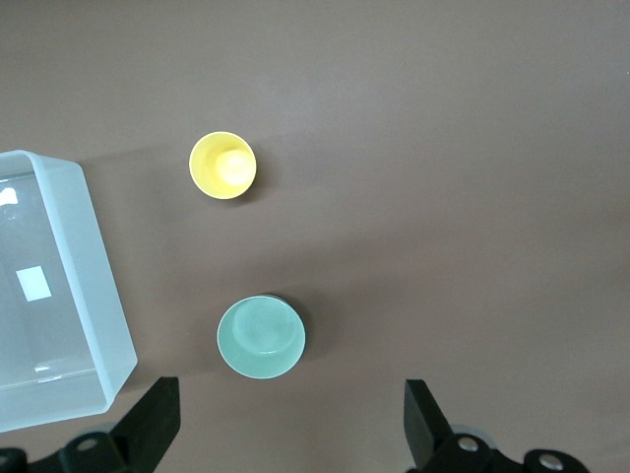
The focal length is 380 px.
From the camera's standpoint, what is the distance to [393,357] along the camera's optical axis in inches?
22.45

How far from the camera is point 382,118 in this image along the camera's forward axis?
0.506 metres

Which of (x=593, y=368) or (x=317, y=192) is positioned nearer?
(x=317, y=192)

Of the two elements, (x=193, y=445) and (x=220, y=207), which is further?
(x=193, y=445)

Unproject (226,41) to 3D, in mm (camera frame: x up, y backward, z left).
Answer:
(253, -482, 116)

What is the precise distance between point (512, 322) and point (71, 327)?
0.644 metres

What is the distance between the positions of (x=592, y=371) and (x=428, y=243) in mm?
336

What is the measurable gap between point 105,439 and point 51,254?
0.520 metres

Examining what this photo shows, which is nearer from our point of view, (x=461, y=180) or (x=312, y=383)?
(x=461, y=180)

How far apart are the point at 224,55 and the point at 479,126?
1.142 feet

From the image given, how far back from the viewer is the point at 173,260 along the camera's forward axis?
0.532m

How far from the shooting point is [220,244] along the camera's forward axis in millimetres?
531

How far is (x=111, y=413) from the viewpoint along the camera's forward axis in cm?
57.3

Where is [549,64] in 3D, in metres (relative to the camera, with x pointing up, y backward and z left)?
(0.233, -0.499, -0.306)

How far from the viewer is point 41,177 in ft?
1.370

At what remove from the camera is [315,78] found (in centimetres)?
49.4

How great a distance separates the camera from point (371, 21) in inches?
19.00
